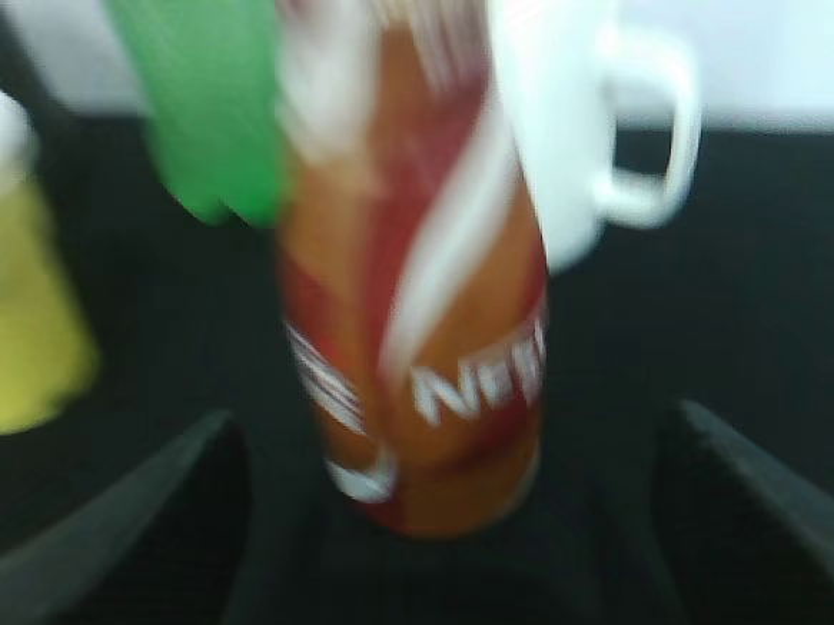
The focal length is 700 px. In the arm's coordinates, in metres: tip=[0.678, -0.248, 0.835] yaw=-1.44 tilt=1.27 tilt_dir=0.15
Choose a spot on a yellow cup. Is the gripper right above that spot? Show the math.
Yellow cup: pixel (49, 361)
Where the gripper would land: (463, 591)
Offset right in the image ~ -0.109 m
Offset up in the image ~ 0.062 m
Image right, in the arm's axes = (cos(yaw), sin(yaw)) = (cos(-1.44), sin(-1.44)) = (0.130, -0.991)
Image up, in the arm's axes = (-sin(yaw), cos(yaw)) = (0.991, 0.130)
Move = offset right * image right + offset up * image up = -0.109 * (0.130, -0.991) + 0.062 * (0.991, 0.130) = (0.047, 0.116) m
New position = tip + move = (0.678, -0.248) + (0.047, 0.116) = (0.725, -0.132) m
Distance to move = sqrt(0.047**2 + 0.116**2) = 0.125 m
Lined up (within 0.02 m)? 0.125 >= 0.02, so no
